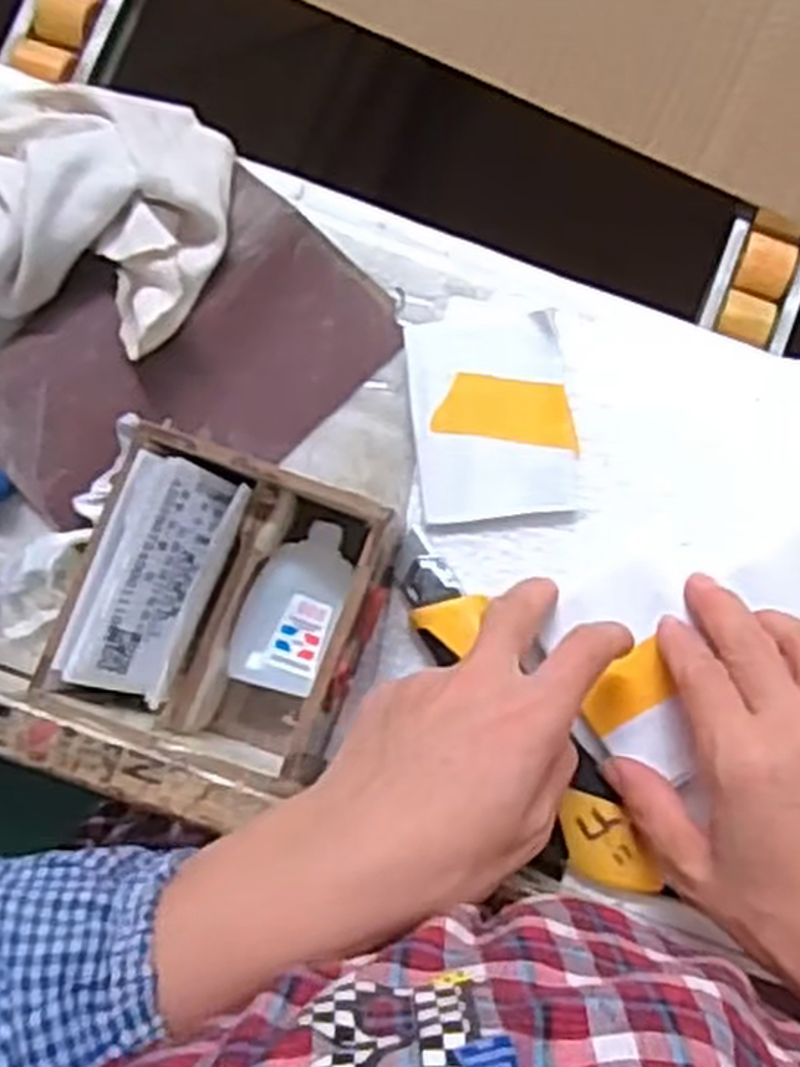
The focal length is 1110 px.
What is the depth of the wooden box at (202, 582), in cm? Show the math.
Edges: (283, 468), (171, 755)
Real size ≈ 11.5 cm
Size in the image = √((283 − 171)² + (755 − 468)²) = 308 px
Depth = focal length × real size / size in the image = 1110 × 11.5 / 308 = 41.4 cm
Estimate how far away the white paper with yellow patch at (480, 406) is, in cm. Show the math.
Edges: (480, 317), (503, 520)
Real size ≈ 8.3 cm
Size in the image = √((503 − 480)² + (520 − 317)²) = 204 px
Depth = focal length × real size / size in the image = 1110 × 8.3 / 204 = 45.2 cm
